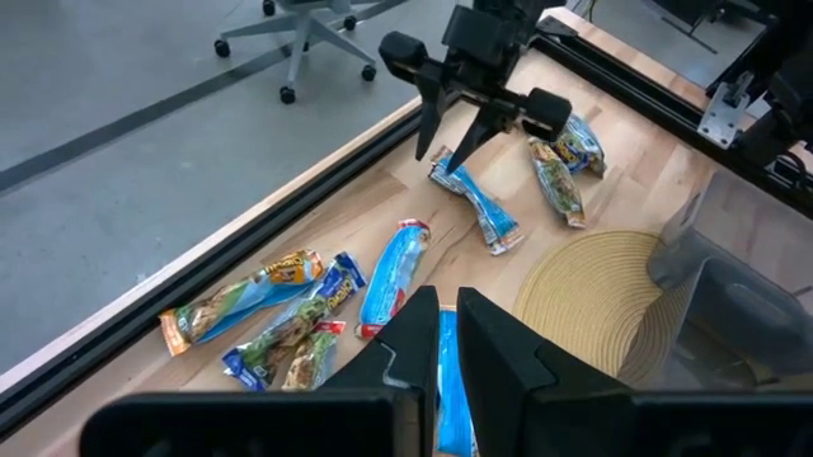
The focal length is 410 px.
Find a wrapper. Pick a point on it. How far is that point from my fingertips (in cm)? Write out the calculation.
Where the fingertips would meet: pixel (448, 304), depth ≈ 11.0 cm
Wrapper: pixel (396, 267), depth ≈ 37.3 cm
Ahead = object depth − fingertip depth = 37.3 − 11.0 = 26.3 cm
Right of the fingertips ≈ -2.2 cm
Down from the fingertips ≈ 1.3 cm
Total distance = √(ahead² + right² + down²) = √(26.3² + (-2.2)² + 1.3²) = 26.4 cm
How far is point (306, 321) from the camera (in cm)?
32.8
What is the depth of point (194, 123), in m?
1.521
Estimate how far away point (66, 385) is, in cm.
28.9
